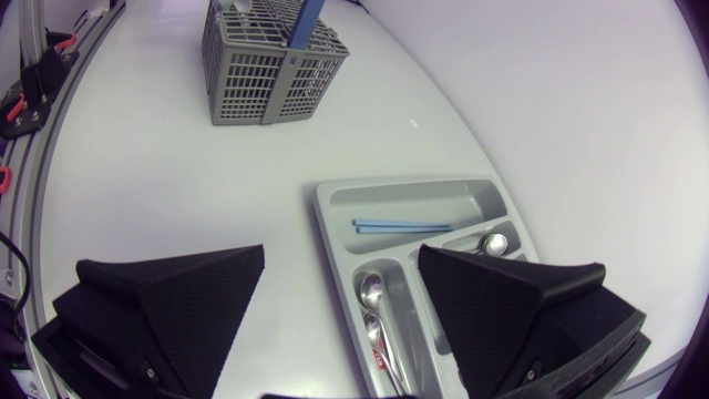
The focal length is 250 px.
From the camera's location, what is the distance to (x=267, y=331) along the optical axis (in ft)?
0.62

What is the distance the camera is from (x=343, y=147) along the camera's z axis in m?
0.36

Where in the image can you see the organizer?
[331, 216]

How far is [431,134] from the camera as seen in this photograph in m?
0.51

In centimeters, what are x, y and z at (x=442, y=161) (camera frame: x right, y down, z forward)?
(19.4, -5.0, 46.9)

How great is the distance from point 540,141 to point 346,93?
19.62 inches

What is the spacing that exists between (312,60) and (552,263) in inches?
28.12

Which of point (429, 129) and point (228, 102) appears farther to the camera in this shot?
point (429, 129)

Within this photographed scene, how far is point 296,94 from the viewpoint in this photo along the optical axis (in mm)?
291

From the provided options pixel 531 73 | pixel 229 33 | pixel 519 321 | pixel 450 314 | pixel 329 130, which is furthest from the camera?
pixel 531 73

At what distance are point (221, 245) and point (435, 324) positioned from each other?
0.25 metres

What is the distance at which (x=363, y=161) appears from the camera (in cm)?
36.0

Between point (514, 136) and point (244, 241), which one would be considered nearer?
point (244, 241)

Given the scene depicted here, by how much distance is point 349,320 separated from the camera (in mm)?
202

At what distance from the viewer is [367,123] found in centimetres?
41.5

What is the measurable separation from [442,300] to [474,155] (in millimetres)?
578

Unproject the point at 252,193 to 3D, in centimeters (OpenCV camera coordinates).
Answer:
(-9.7, 0.7, 25.4)

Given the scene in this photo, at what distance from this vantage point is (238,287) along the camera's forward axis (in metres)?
0.08
